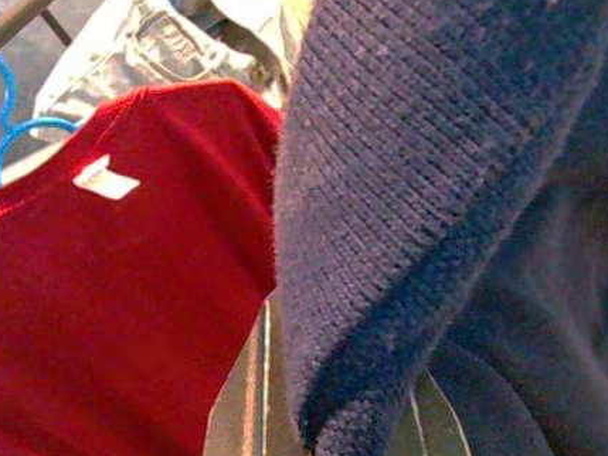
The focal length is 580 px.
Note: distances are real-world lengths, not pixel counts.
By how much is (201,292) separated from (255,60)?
13.47 inches

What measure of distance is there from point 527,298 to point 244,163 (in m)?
0.45

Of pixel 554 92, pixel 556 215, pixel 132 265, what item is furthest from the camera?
pixel 132 265

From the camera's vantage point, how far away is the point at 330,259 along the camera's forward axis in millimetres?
59

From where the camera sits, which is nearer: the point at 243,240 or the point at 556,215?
the point at 556,215

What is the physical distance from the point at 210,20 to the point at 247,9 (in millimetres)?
49

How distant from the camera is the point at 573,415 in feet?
0.39

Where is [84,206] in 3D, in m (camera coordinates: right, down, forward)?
(-0.184, -0.018, 0.472)

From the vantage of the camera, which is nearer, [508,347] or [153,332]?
[508,347]

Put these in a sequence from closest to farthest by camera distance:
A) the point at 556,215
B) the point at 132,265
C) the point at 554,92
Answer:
the point at 554,92 → the point at 556,215 → the point at 132,265

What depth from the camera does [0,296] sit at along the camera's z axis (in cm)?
44.6

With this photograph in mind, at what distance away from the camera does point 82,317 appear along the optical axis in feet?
1.58

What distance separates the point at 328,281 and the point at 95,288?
1.519 ft

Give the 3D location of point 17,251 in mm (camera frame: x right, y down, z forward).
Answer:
(-229, 19, 449)

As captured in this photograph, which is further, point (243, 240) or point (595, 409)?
point (243, 240)

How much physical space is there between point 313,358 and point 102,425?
19.56 inches

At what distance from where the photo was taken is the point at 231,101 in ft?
1.71

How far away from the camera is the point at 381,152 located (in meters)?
0.06

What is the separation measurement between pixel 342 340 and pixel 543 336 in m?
0.07

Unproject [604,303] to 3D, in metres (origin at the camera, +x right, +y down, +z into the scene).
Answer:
(0.067, 0.017, 0.130)

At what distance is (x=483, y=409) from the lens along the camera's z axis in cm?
10.2

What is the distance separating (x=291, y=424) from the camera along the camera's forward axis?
0.07m

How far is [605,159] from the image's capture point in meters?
0.11
